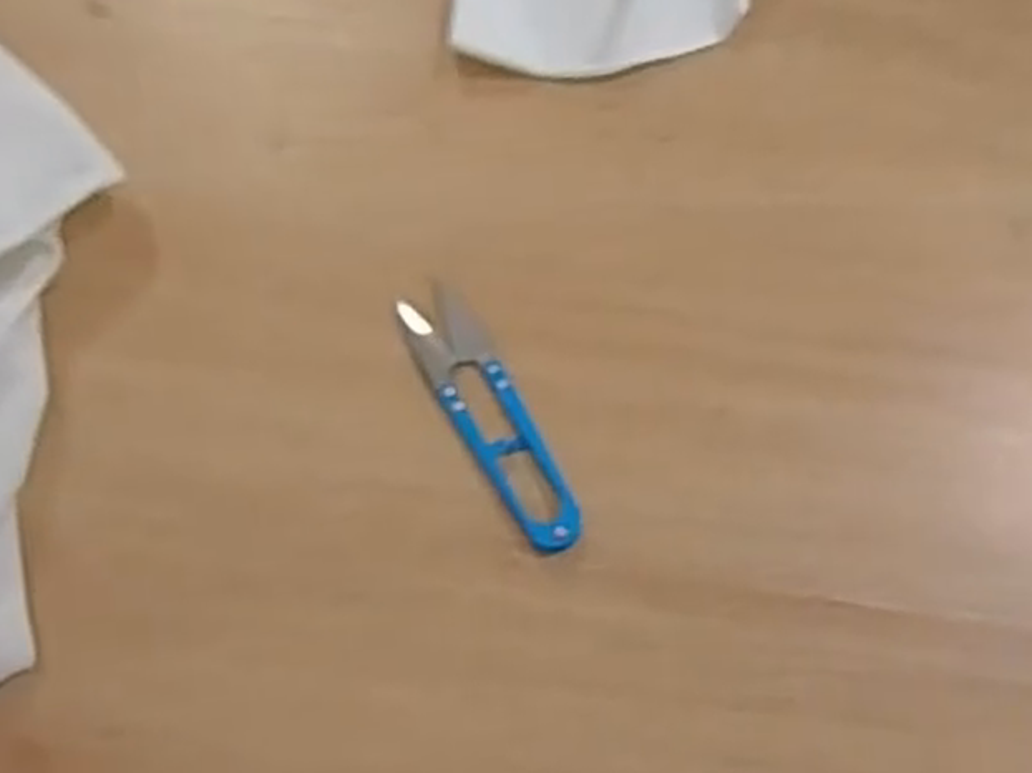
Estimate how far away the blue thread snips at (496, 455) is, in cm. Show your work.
Endpoints: (405, 300), (558, 554)
Physical size ≈ 11.6 cm
Size in pixels = sqrt((558 - 405)^2 + (554 - 300)^2) = 297 px
Focal length ≈ 1230 px
Distance = focal length * physical size / size in pixels = 1230 * 11.6 / 297 = 48.0 cm
